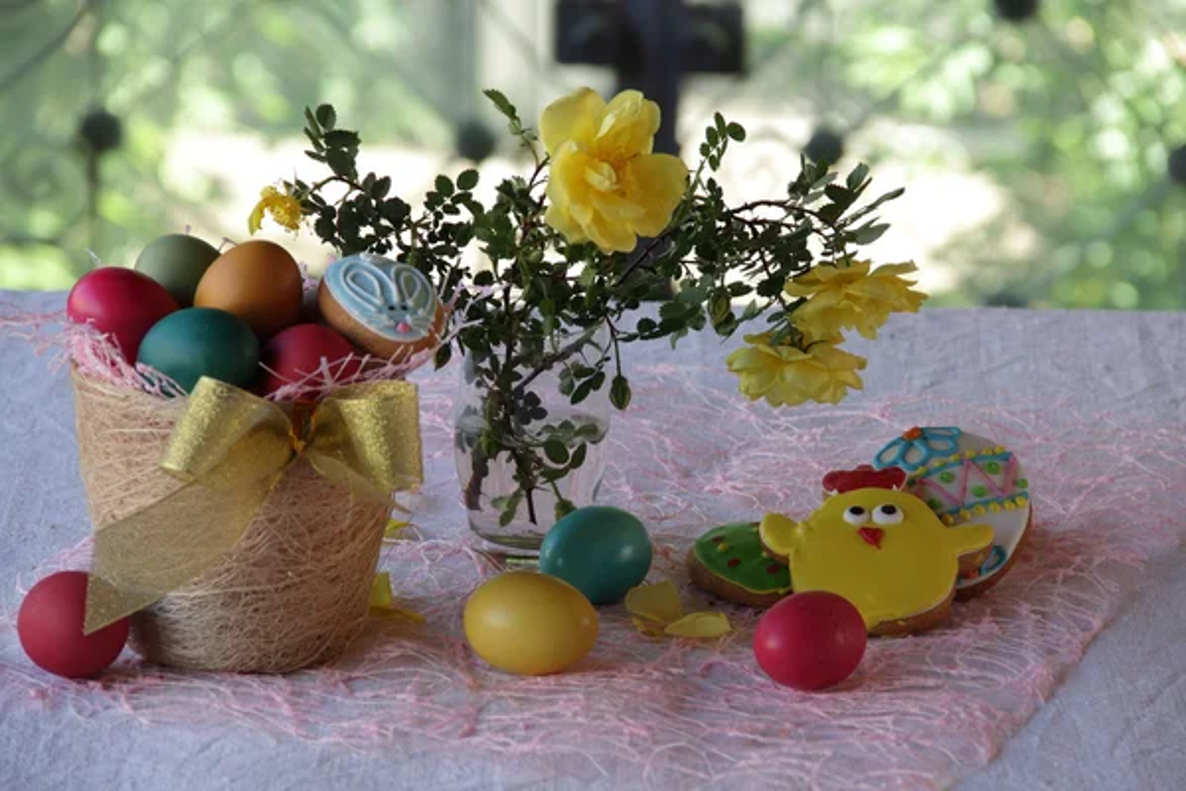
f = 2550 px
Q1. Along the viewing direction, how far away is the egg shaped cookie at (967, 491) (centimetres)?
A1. 120.9

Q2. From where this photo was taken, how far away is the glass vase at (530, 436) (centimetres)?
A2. 120.6

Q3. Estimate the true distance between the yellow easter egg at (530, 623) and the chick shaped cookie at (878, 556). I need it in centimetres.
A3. 16.9

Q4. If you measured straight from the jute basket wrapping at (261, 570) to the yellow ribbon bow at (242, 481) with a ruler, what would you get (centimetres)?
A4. 4.7

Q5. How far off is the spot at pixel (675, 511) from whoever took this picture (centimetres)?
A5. 130.1

